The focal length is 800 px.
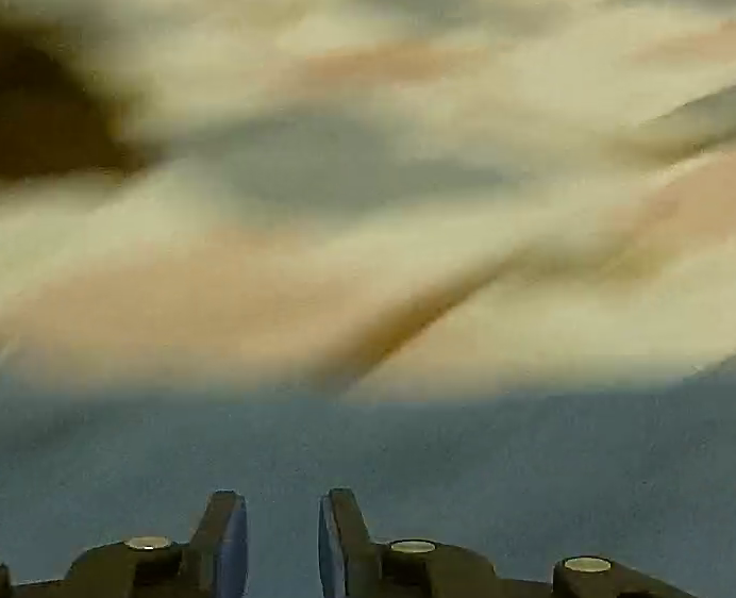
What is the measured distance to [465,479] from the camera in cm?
19.8

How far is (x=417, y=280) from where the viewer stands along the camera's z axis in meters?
0.265

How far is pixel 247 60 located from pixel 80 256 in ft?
0.639

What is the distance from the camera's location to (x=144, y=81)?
0.394m

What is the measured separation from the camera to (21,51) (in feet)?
1.059

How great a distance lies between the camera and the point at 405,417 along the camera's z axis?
217mm

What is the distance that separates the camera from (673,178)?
13.16 inches

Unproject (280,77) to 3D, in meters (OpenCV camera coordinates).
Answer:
(-0.046, -0.120, 0.419)

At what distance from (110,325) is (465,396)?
0.116 m

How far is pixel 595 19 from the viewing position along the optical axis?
52.6cm

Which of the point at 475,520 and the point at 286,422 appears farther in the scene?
the point at 286,422

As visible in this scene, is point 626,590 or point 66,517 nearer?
point 626,590

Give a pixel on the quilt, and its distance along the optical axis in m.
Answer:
(398,55), 0.452 m

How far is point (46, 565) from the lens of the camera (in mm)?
180

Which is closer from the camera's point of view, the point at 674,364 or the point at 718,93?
the point at 674,364

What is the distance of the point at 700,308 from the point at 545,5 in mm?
365

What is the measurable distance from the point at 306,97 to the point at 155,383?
21.3 centimetres

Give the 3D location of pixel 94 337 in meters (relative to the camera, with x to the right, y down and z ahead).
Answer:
(-0.088, 0.012, 0.246)
